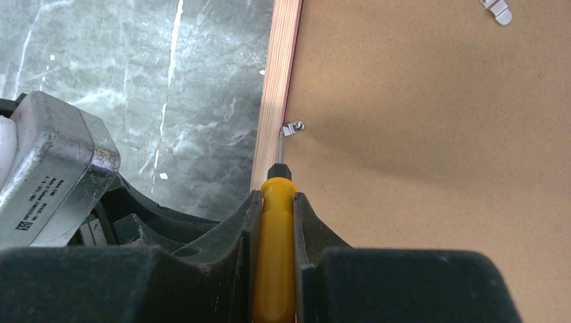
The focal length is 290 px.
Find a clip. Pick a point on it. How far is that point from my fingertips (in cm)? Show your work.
Where the fingertips would meet: at (279, 196), depth ≈ 14.9 cm
Clip: at (292, 128), depth ≈ 20.4 cm
Forward = object depth - fingertip depth = 20.4 - 14.9 = 5.5 cm
Right of the fingertips ≈ 0.7 cm
Down from the fingertips ≈ -4.1 cm
Straight-line distance = √(forward² + right² + down²) = √(5.5² + 0.7² + (-4.1)²) = 6.9 cm
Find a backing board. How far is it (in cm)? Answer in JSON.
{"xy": [418, 168], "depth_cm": 19.9}
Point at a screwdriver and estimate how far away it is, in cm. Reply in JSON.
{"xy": [274, 269], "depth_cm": 9.7}
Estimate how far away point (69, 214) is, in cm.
9.5
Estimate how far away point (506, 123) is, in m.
0.18
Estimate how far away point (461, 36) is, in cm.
17.3
